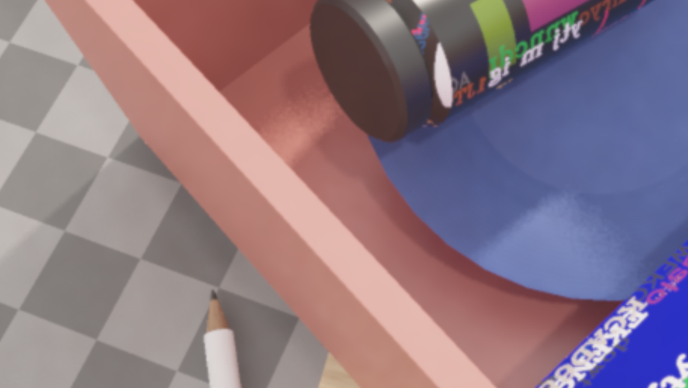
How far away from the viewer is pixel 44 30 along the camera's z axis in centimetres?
55.9

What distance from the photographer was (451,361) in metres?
0.233

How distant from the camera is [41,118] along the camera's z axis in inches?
21.14

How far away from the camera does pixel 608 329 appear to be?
1.210 feet

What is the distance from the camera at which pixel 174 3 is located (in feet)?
1.496

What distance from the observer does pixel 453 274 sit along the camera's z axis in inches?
18.48

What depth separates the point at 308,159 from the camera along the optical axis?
50.3 centimetres

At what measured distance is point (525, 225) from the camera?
42.9 cm

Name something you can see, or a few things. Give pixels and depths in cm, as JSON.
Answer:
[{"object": "jar", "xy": [489, 0], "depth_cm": 36.2}]
